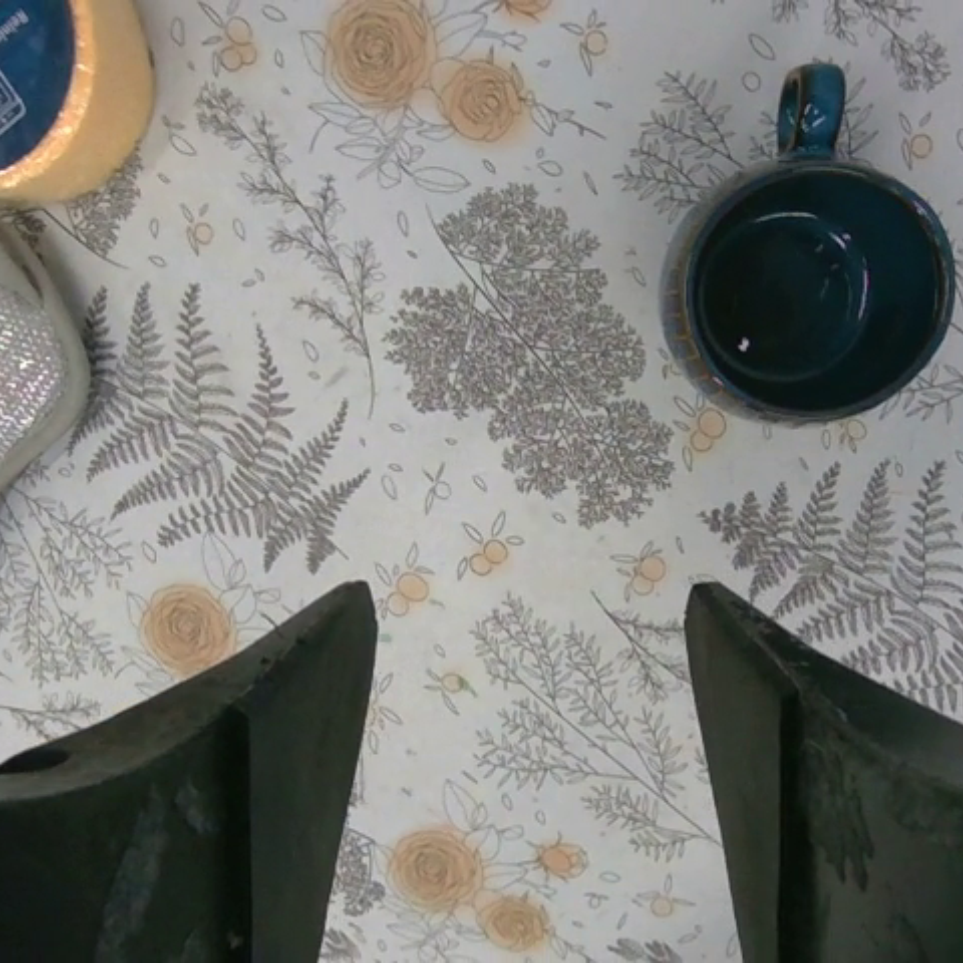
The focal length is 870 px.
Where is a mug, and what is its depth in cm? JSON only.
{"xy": [811, 275], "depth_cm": 30.5}
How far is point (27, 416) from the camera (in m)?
0.330
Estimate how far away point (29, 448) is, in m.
0.334
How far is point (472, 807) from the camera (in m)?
0.365
